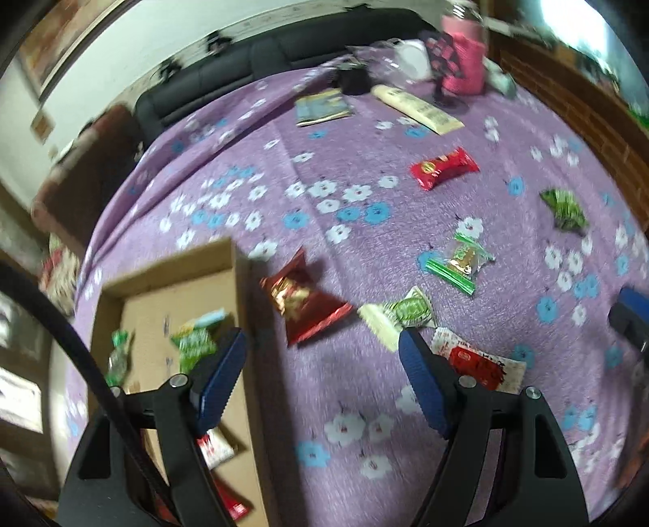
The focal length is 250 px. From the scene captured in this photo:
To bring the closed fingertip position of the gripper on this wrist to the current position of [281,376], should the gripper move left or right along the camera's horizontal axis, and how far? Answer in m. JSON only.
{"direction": "left", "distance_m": 0.029}

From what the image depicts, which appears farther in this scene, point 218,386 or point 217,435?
point 217,435

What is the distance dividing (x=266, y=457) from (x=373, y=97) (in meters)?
0.459

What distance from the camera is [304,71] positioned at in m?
0.412

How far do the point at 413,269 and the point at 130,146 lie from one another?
1.737 meters

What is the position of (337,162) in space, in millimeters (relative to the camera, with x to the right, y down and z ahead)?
(16, -115, 257)

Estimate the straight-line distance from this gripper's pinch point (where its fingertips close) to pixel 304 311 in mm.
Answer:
33

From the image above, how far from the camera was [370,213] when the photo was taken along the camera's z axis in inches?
8.47

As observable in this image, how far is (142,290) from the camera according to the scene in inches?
8.76

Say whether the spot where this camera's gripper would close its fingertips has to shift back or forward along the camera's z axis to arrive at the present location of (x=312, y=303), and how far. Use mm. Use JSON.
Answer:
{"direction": "forward", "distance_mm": 31}

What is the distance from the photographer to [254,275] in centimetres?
21.0

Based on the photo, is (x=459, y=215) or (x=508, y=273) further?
(x=459, y=215)

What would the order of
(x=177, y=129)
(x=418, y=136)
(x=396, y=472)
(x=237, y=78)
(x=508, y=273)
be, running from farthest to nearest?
1. (x=237, y=78)
2. (x=177, y=129)
3. (x=418, y=136)
4. (x=508, y=273)
5. (x=396, y=472)

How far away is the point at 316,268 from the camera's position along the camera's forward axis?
0.200 m

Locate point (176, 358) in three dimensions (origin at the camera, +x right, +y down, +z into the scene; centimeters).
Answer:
(-12.8, 8.0, 18.3)

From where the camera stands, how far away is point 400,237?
0.648 ft

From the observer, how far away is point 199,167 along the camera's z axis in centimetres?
33.1

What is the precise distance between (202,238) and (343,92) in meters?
0.331

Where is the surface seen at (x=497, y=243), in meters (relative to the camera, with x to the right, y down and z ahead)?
(0.148, -0.021, 0.173)

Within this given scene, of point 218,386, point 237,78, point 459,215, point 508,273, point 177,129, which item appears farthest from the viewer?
point 237,78

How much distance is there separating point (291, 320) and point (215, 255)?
0.301 feet

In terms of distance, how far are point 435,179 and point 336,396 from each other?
8.07 inches

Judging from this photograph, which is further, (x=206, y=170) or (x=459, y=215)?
(x=206, y=170)

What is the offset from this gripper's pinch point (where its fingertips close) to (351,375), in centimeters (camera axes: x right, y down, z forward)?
(1.9, 3.7, 2.5)

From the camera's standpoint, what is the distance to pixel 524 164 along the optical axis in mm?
199

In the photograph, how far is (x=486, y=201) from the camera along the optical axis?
0.194 metres
